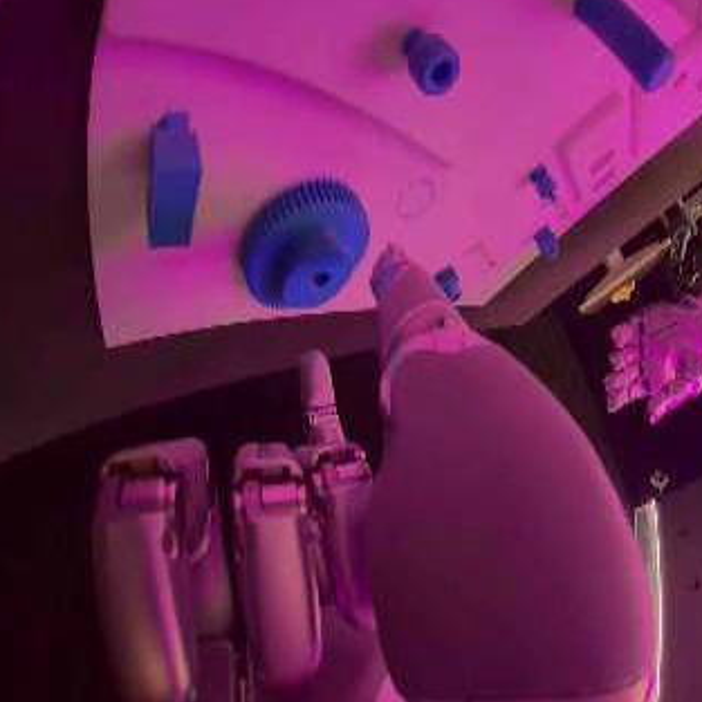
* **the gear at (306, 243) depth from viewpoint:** 124 mm
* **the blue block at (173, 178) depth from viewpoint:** 66 mm
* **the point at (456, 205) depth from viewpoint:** 175 mm
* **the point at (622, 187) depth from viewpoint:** 238 mm
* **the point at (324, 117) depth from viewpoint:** 99 mm
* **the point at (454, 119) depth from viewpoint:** 111 mm
